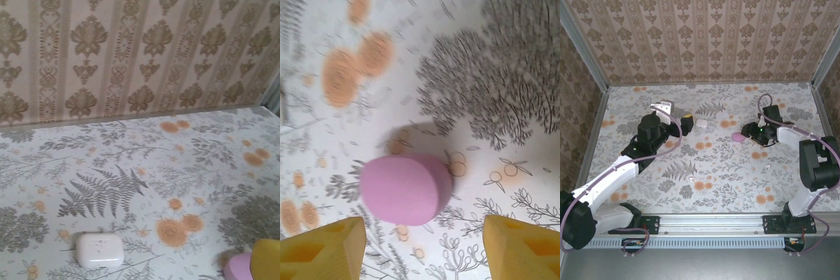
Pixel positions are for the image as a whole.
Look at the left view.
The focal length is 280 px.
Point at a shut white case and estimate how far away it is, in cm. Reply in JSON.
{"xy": [100, 250], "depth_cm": 34.2}
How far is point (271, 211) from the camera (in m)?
0.467
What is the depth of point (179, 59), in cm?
59.6
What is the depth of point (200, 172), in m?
0.511
